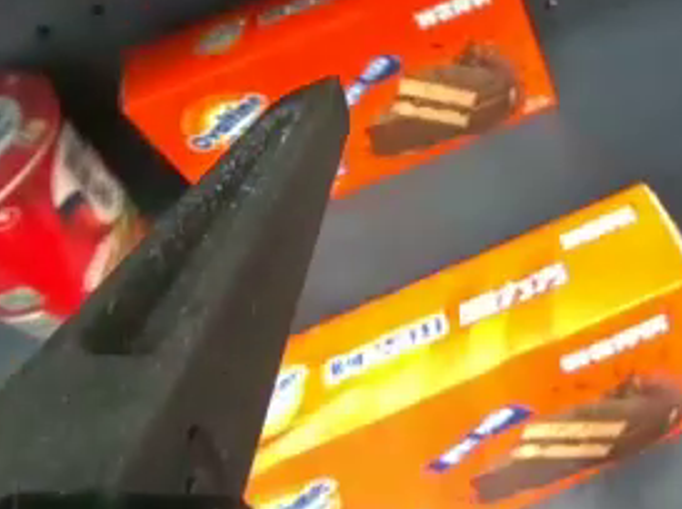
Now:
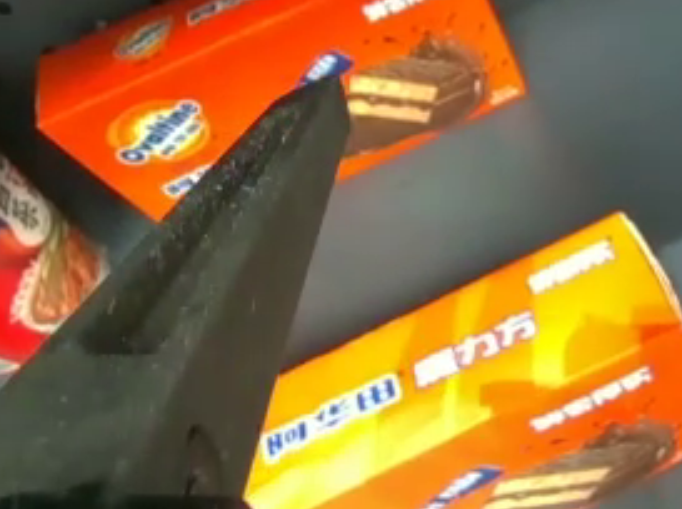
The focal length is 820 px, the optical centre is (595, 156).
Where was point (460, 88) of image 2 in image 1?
[497, 95]
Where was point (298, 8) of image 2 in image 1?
[358, 14]
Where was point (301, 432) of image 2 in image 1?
[359, 360]
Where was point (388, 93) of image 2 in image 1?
[431, 96]
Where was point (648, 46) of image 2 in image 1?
[669, 64]
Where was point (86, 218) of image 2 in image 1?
[149, 202]
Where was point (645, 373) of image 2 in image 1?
[662, 321]
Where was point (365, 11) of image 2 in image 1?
[417, 18]
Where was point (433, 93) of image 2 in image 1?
[472, 98]
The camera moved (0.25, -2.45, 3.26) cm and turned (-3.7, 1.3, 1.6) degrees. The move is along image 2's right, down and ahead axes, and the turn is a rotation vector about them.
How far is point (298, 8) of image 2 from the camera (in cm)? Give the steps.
Same point in image 1: (358, 14)
Lens distortion: small
With the camera's turn undone = (358, 14) rotated by (3.7, -1.3, -1.6) degrees = (330, -35)
Shift in y = -35 - 8 = -43 px
Pixels from centre = -35 - 156 = -191 px
Depth = (focal length * move down - pixels from centre * move ahead) / shift = (820 * (-2.45) - (-191) * 3.26) / (-43) = (-2009 - (-622.66)) / (-43) = -1386.34 / (-43) = 32.2 cm
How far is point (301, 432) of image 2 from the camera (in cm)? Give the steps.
Same point in image 1: (359, 360)
Lens distortion: small
With the camera's turn undone = (359, 360) rotated by (3.7, -1.3, -1.6) degrees = (347, 312)
Shift in y = 312 - 432 = -120 px
Pixels from centre = 312 - 156 = 156 px
Depth = (focal length * move down - pixels from centre * move ahead) / shift = (820 * (-2.45) - 156 * 3.26) / (-120) = (-2009 - 508.56) / (-120) = -2517.56 / (-120) = 21.0 cm
